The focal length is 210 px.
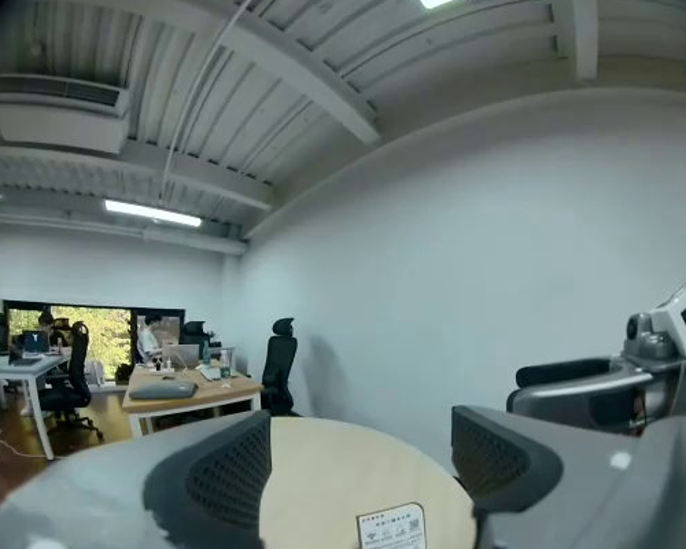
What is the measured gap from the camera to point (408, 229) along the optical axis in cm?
142.9

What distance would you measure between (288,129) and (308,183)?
22.29 inches

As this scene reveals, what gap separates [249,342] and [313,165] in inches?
101.17

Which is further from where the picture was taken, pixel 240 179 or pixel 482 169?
pixel 240 179

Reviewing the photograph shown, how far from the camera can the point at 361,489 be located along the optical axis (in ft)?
1.102

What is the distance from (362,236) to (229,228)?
308.5cm

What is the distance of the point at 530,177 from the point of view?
2.970 feet

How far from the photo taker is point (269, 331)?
8.338 ft

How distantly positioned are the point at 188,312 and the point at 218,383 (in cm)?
287.0

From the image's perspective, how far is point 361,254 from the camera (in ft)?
5.526

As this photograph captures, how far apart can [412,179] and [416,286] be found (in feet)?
2.650

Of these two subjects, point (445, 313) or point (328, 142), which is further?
point (328, 142)

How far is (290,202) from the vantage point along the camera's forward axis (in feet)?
7.785

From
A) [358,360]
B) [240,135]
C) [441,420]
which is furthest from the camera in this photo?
[240,135]

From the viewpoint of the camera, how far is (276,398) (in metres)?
1.457

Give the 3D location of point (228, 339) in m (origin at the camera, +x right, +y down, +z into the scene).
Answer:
(-2.053, 1.099, 3.335)

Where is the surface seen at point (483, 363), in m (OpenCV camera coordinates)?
(0.795, 0.483, 0.948)

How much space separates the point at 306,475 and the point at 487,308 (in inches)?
45.50

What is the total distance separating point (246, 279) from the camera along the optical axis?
320.0 cm

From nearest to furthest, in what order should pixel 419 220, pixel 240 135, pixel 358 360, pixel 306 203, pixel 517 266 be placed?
1. pixel 517 266
2. pixel 419 220
3. pixel 358 360
4. pixel 240 135
5. pixel 306 203

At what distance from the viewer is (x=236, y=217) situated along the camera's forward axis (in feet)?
11.422

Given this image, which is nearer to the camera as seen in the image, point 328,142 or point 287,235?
point 328,142

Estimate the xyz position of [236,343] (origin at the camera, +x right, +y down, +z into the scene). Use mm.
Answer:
(-1859, 1147, 3266)
